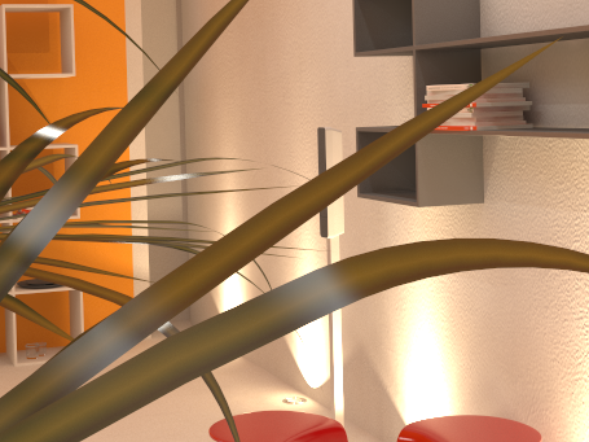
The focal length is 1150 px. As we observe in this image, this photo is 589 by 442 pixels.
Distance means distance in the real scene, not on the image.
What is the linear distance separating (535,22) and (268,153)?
2.49 meters

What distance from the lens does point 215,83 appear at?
21.9 feet

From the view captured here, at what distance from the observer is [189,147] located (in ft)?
23.8

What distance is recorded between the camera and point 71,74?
249 inches

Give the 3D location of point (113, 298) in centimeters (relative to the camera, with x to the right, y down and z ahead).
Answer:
(-20, 9, 128)

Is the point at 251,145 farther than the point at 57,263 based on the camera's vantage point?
Yes

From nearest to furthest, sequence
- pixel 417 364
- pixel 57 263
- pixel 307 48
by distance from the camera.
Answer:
1. pixel 57 263
2. pixel 417 364
3. pixel 307 48

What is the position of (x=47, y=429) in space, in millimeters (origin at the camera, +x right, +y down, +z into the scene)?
(-142, 119, 662)

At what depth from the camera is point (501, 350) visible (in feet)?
13.0

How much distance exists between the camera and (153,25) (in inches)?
291

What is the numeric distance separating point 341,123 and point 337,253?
66 centimetres

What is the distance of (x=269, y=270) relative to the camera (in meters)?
6.02

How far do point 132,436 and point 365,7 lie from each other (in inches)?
83.1

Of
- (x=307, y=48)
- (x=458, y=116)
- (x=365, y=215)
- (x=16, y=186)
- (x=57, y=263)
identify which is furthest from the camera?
(x=16, y=186)

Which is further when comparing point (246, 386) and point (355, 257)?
point (246, 386)

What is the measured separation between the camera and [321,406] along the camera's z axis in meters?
5.44

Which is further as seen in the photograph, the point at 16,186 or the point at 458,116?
the point at 16,186

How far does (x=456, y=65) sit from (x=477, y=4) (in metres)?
0.22

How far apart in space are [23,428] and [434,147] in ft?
10.9

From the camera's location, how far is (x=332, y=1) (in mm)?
5061

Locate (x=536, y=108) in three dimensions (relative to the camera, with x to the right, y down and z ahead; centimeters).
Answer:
(76, -36, 365)

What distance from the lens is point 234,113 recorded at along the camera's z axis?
639 cm

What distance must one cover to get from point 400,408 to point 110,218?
2779 mm
